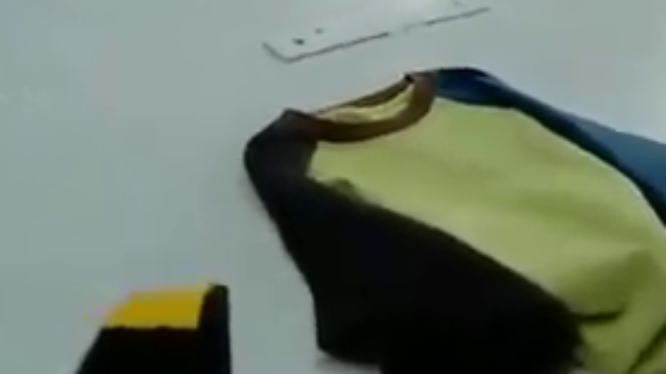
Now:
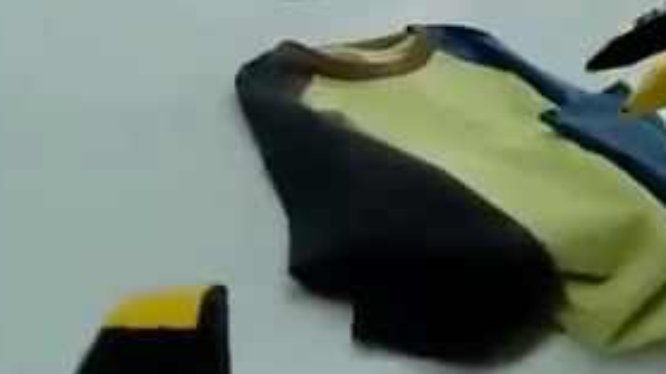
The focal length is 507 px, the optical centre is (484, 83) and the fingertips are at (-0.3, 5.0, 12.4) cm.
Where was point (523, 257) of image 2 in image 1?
[534, 308]
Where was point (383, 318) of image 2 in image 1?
out of view
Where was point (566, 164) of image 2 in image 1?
[570, 203]
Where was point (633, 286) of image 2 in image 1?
[644, 320]
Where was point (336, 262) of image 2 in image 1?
[358, 329]
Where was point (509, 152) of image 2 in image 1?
[513, 198]
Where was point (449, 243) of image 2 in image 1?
[463, 306]
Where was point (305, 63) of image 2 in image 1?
[308, 131]
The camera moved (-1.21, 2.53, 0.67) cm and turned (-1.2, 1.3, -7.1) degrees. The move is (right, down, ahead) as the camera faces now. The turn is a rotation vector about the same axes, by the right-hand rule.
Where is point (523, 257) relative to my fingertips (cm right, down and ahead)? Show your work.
In image 1: (534, 308)
Lens distortion: too large to triangulate
Depth by eye ≈ 20.6 cm
Right of the camera ≈ 1.6 cm
Down from the camera ≈ 7.4 cm
Offset = (right, down, depth) - fingertips = (1.6, 7.4, 20.6) - (-0.3, 5.0, 12.4) = (1.9, 2.4, 8.2) cm
If I closed now, would that point be between the fingertips? no
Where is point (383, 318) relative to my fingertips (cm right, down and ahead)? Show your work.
In image 1: out of view, so can't triangulate
Depth by eye ≈ 19.9 cm
Right of the camera ≈ -4.4 cm
Down from the camera ≈ 10.1 cm
Offset = (right, down, depth) - fingertips = (-4.4, 10.1, 19.9) - (-0.3, 5.0, 12.4) = (-4.1, 5.1, 7.5) cm
If I closed now, would that point be between the fingertips? no
